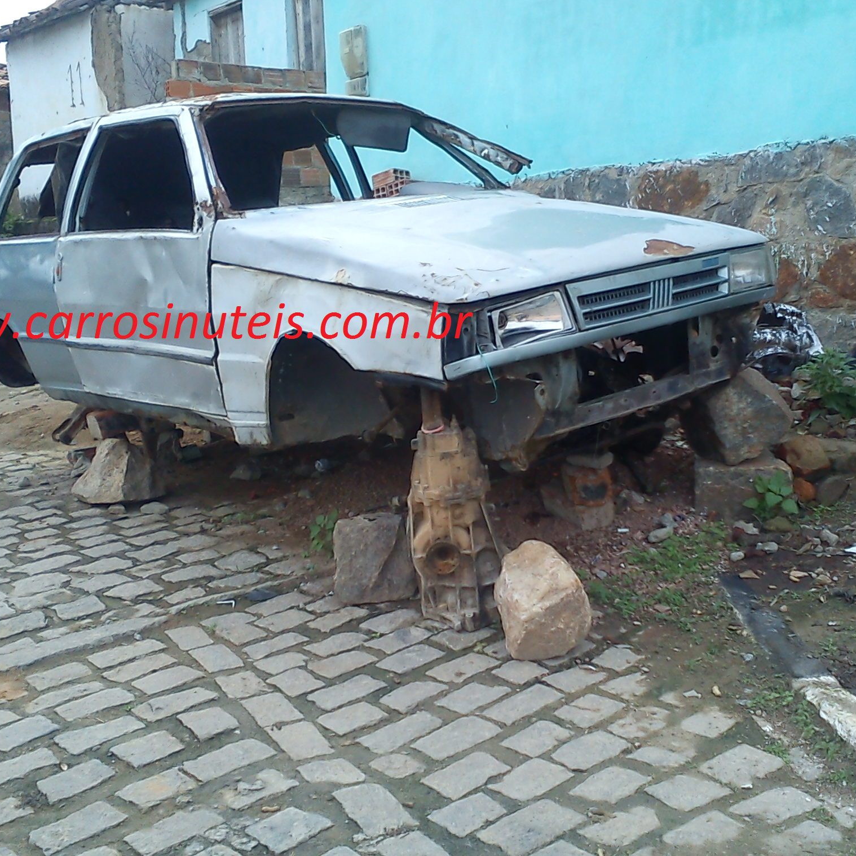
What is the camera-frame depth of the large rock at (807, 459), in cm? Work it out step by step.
Edge pixels: (790, 436), (817, 478)
Actual span across the view ≈ 23.1 cm
Span in pixels = √((817 − 790)² + (478 − 436)²) = 50 px
Focal length ≈ 980 px
Distance = focal length × actual span / span in pixels = 980 × 23.1 / 50 = 452.8 cm
